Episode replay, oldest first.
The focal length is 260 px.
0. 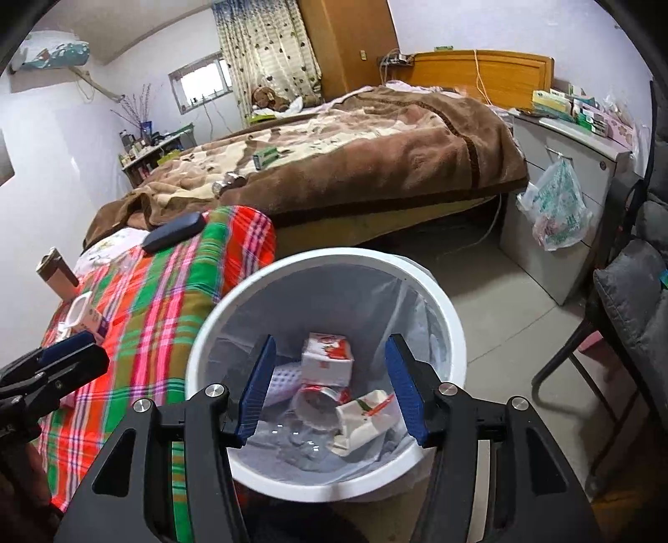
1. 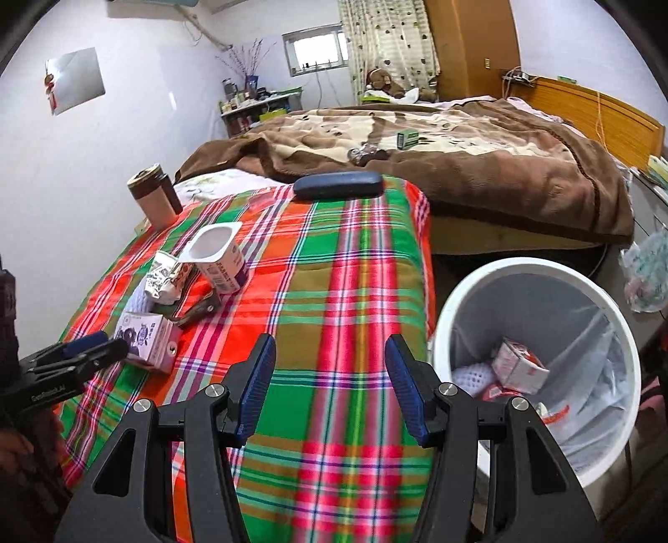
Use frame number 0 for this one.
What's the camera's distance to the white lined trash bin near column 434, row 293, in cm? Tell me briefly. Estimated at 20.4 cm.
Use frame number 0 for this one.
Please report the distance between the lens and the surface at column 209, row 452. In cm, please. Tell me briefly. Looks like 4.9 cm.
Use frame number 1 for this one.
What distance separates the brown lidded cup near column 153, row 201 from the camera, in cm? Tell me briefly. The brown lidded cup near column 153, row 201 sits about 42.3 cm away.
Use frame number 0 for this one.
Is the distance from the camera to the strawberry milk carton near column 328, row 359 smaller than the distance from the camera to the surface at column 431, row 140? Yes.
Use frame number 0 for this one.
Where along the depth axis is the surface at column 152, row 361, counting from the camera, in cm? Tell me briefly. Approximately 22.0 cm.
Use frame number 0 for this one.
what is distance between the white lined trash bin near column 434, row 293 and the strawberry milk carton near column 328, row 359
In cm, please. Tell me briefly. About 12.1 cm apart.
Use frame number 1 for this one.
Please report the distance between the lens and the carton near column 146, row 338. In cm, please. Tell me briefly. 19.0 cm from the camera.
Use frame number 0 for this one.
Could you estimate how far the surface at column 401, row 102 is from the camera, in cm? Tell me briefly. 101.3 cm from the camera.
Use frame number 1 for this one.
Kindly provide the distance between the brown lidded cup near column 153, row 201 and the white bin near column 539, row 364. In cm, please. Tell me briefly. Around 68.0 cm, point to point.
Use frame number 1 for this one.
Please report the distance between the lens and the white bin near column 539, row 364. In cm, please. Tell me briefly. Close to 20.0 cm.
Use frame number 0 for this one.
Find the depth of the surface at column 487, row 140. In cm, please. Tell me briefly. Roughly 61.5 cm from the viewpoint.
